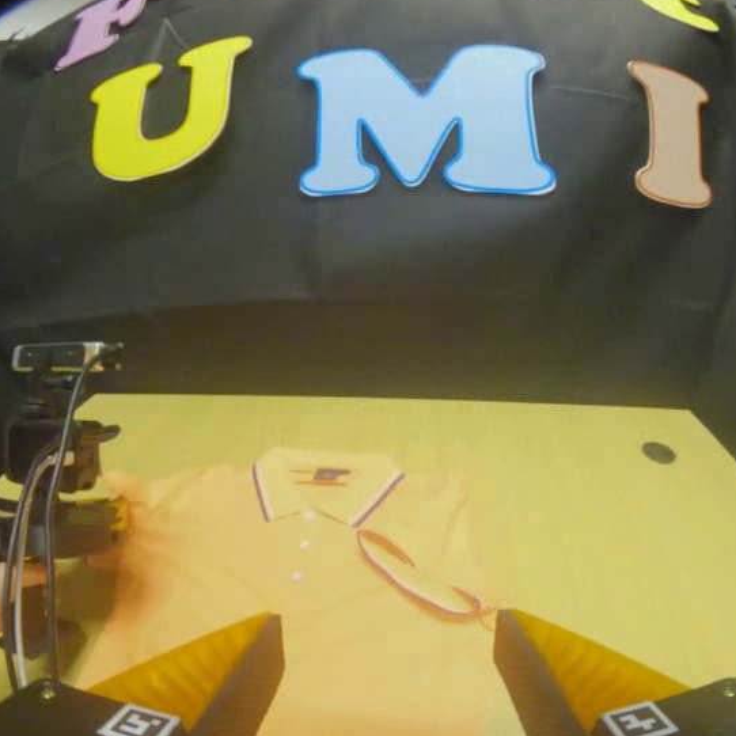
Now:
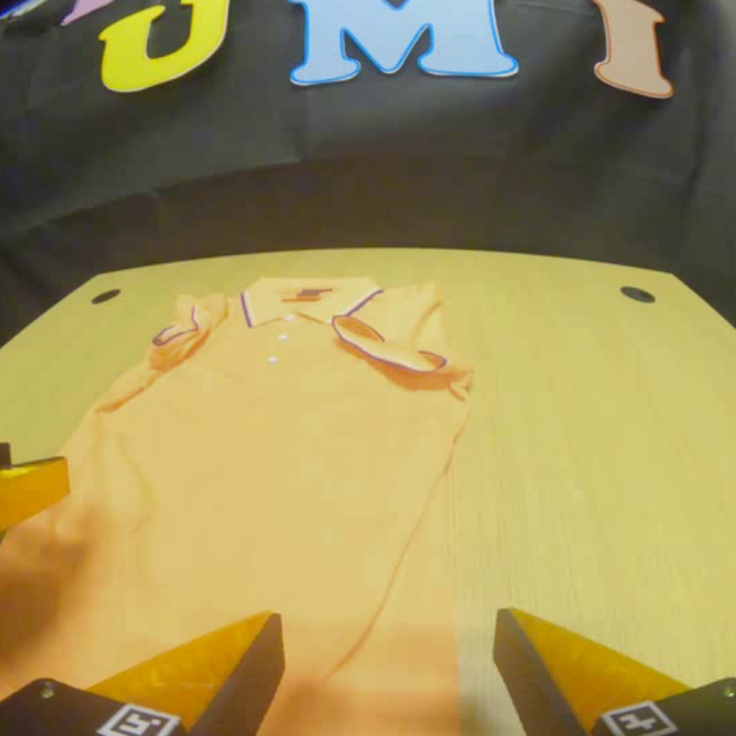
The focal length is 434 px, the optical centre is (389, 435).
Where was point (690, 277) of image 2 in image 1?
[707, 413]
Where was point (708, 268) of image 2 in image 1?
[726, 401]
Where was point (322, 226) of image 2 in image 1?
[334, 369]
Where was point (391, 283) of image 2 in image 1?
[413, 464]
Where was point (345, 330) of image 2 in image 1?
[370, 545]
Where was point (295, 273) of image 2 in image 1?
[309, 440]
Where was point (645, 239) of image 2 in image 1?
[667, 376]
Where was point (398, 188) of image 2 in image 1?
[416, 331]
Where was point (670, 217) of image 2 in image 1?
[693, 350]
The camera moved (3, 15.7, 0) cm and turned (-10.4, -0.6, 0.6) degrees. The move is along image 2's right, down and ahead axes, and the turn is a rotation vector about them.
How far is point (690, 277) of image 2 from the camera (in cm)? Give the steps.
Match in image 1: (707, 413)
Lens distortion: too large to triangulate
Depth by eye ≈ 59.7 cm
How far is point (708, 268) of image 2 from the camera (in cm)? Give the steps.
Match in image 1: (726, 401)
Lens distortion: too large to triangulate
Depth by eye ≈ 56.3 cm
